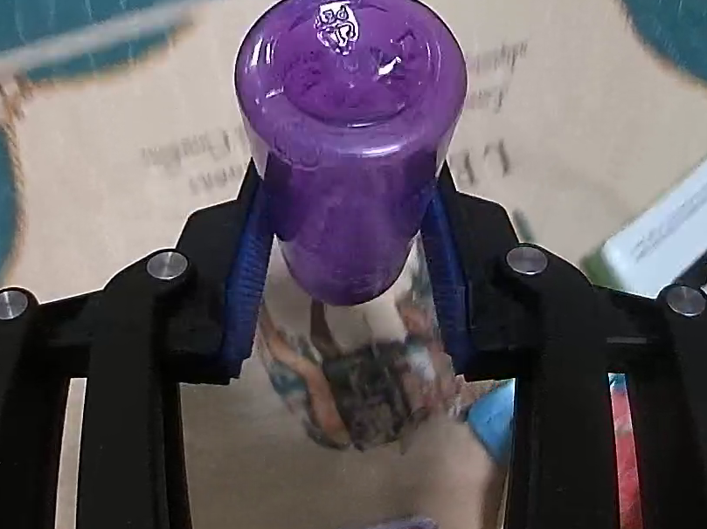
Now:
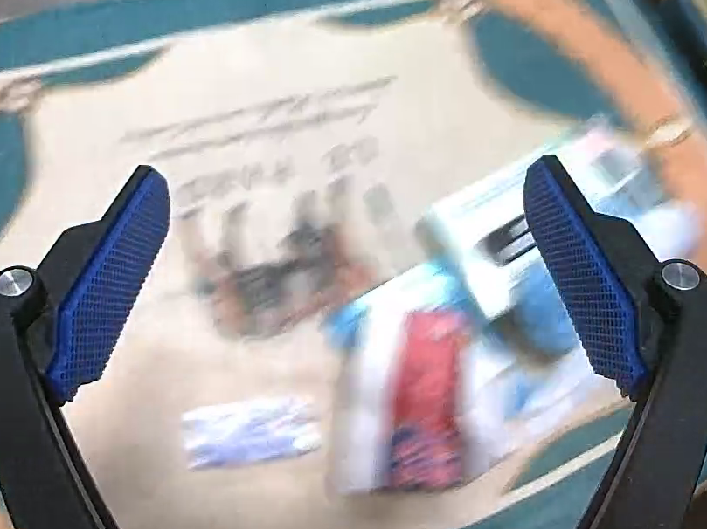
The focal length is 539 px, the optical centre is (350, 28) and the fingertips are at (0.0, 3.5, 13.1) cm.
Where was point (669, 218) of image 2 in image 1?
out of view
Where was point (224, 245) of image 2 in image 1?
[312, 316]
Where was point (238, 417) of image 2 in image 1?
out of view
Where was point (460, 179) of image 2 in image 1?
[631, 193]
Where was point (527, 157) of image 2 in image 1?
out of view
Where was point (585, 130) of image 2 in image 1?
out of view
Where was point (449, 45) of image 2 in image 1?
out of view
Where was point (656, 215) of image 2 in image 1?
out of view
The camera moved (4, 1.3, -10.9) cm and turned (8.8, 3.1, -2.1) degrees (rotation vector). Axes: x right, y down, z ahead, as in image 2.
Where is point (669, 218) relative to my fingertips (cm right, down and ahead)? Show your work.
Same point in image 1: out of view, so can't triangulate
Depth ≈ 24.0 cm
Right of the camera ≈ 17.2 cm
Down from the camera ≈ 10.3 cm
Offset = (right, down, depth) − fingertips = (17.2, 10.3, 24.0) − (0.0, 3.5, 13.1) = (17.2, 6.8, 10.9) cm
Is that point where the fingertips would close? no
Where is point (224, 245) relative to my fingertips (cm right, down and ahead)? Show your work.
Same point in image 1: (312, 316)
Lens distortion: large, but it mostly cancels out here
With the camera's turn undone = (312, 316) rotated by (-8.8, -3.1, 2.1) degrees = (264, 433)
Shift in y = 433 − 245 = 188 px
Pixels from centre = 433 − 28 = 405 px
Depth = (focal length × move down − pixels from centre × move ahead) ÷ shift = (539 × 1.3 − 405 × (-10.9)) ÷ 188 = (700.7 − (-4414.5)) ÷ 188 = 5115.2 ÷ 188 = 27.2 cm
Right of the camera ≈ -6.9 cm
Down from the camera ≈ 11.9 cm
Offset = (right, down, depth) − fingertips = (-6.9, 11.9, 27.2) − (0.0, 3.5, 13.1) = (-6.9, 8.4, 14.1) cm
Is that point where the fingertips would close? no
